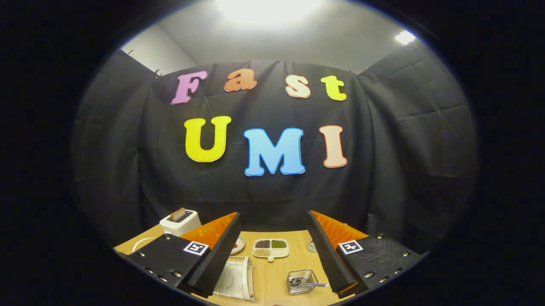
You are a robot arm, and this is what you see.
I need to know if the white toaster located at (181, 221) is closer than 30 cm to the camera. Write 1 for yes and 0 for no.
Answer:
0
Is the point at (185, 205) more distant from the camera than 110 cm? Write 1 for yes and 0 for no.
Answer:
0
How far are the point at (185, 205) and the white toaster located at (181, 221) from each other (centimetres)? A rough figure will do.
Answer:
30
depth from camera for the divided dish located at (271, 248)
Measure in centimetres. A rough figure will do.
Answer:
47
